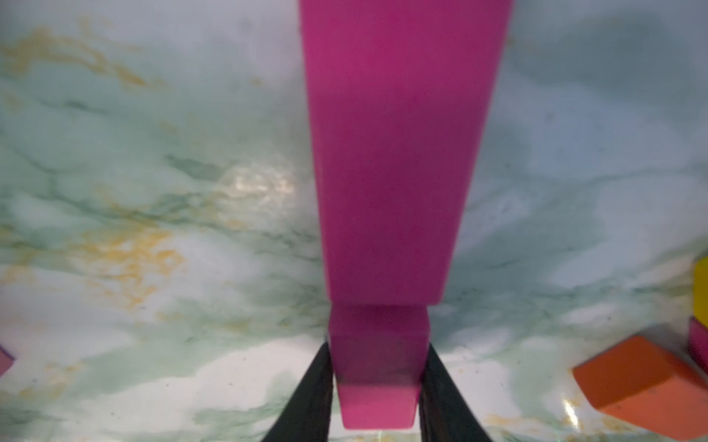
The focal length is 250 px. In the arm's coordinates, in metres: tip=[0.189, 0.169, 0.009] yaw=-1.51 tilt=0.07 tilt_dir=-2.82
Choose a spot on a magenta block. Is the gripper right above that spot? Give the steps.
Magenta block: at (377, 363)
Going straight down, the gripper lands at: (369, 357)
Gap right in the picture: about 0.002 m
Gap up in the picture: about 0.017 m (as if seen from straight overhead; perspective puts the point's pixel below the landing spot)
Picture right, in the arm's axes = (cos(yaw), sin(yaw)) = (cos(-1.51), sin(-1.51)) = (0.061, -0.998)
Picture up, in the arm's axes = (-sin(yaw), cos(yaw)) = (0.998, 0.061)
Move = gap right * picture right + gap up * picture up = 0.002 * (0.061, -0.998) + 0.017 * (0.998, 0.061) = (0.017, -0.001) m
Target = tip + move = (0.189, 0.169) + (0.017, -0.001) = (0.206, 0.168) m
Length of the move = sqrt(0.017^2 + (-0.001)^2) = 0.017 m
Lined up (within 0.02 m)? 0.017 < 0.02, so yes
